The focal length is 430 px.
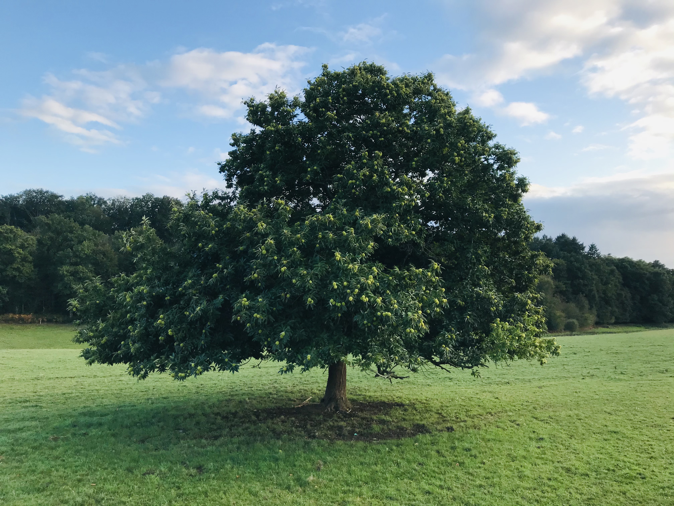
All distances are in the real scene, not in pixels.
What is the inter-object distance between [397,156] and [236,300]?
6.80 m

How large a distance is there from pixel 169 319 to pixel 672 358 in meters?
39.1

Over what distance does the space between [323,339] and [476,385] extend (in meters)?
18.2

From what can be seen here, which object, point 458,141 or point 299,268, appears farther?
point 458,141

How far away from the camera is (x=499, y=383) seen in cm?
2644

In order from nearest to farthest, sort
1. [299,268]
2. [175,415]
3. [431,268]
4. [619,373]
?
[299,268]
[431,268]
[175,415]
[619,373]

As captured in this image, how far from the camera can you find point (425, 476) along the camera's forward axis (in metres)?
11.1

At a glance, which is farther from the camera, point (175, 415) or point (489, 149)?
point (175, 415)

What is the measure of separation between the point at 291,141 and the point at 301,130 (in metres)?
0.51

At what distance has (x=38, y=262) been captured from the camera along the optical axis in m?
71.4

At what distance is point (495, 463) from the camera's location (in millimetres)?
12102

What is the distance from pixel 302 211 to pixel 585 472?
10.8 m

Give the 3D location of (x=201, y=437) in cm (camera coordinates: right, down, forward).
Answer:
(-448, 610, 1421)

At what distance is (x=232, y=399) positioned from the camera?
2034cm

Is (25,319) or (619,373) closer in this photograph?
(619,373)

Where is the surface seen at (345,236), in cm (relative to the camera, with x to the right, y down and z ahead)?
(21, -42, 1058)

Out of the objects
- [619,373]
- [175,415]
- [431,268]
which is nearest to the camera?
[431,268]

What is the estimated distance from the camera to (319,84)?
1466 centimetres

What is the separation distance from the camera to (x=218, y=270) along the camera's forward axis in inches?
464

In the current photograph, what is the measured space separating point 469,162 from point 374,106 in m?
3.64

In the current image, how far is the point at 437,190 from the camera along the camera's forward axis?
1259 cm

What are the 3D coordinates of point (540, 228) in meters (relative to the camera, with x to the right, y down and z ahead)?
(6.91, -0.84, 14.66)

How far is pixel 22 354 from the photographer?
127 feet
